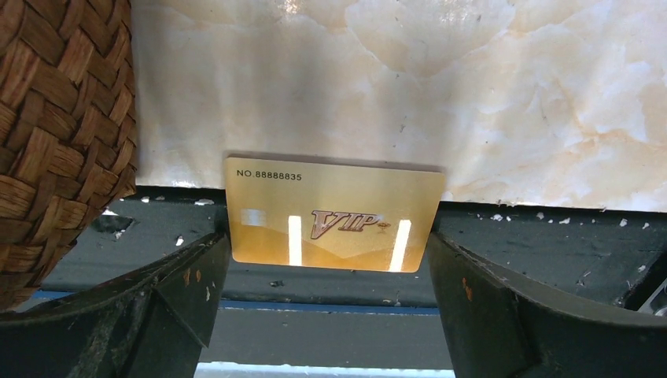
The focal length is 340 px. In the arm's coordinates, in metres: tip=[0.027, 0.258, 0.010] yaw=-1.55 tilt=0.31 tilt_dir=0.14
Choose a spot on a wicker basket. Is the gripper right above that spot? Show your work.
Wicker basket: pixel (68, 130)
Where the gripper would land: (324, 238)
Gap right in the picture ~ -0.060 m
Gap up in the picture ~ 0.065 m
Picture right, in the arm's axes = (cos(yaw), sin(yaw)) = (cos(-1.55), sin(-1.55)) = (0.021, -1.000)
Picture up, in the arm's axes = (-sin(yaw), cos(yaw)) = (1.000, 0.021)
Move = gap right * picture right + gap up * picture up = -0.060 * (0.021, -1.000) + 0.065 * (1.000, 0.021) = (0.064, 0.061) m
Goal = tip + move = (0.027, 0.258) + (0.064, 0.061) = (0.091, 0.319) m
Distance to move = sqrt(0.064**2 + 0.061**2) = 0.088 m
Lined up (within 0.02 m)? 0.088 >= 0.02, so no
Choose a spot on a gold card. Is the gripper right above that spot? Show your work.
Gold card: pixel (322, 216)
Where the gripper would land: (324, 238)
Gap right in the picture ~ -0.001 m
Gap up in the picture ~ 0.012 m
Picture right, in the arm's axes = (cos(yaw), sin(yaw)) = (cos(-1.55), sin(-1.55)) = (0.021, -1.000)
Picture up, in the arm's axes = (-sin(yaw), cos(yaw)) = (1.000, 0.021)
Move = gap right * picture right + gap up * picture up = -0.001 * (0.021, -1.000) + 0.012 * (1.000, 0.021) = (0.012, 0.001) m
Goal = tip + move = (0.027, 0.258) + (0.012, 0.001) = (0.039, 0.259) m
Distance to move = sqrt(0.012**2 + 0.001**2) = 0.012 m
Lined up (within 0.02 m)? 0.012 < 0.02, so yes
